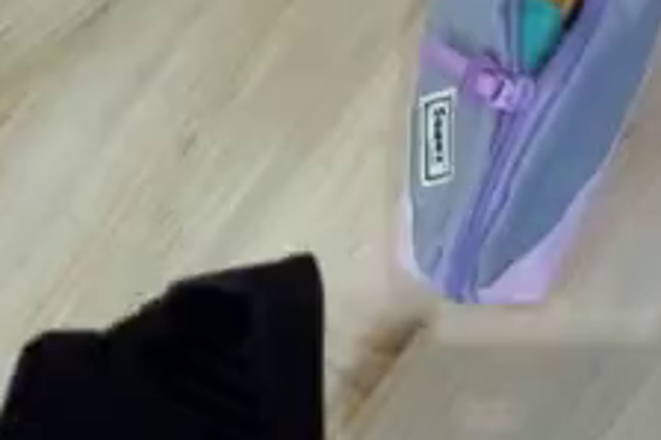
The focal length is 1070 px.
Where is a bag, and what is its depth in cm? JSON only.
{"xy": [517, 125], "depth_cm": 40.6}
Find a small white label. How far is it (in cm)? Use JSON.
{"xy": [438, 104], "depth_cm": 45.4}
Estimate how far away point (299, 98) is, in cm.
52.3
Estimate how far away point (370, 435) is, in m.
0.483
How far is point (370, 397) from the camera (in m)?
0.486
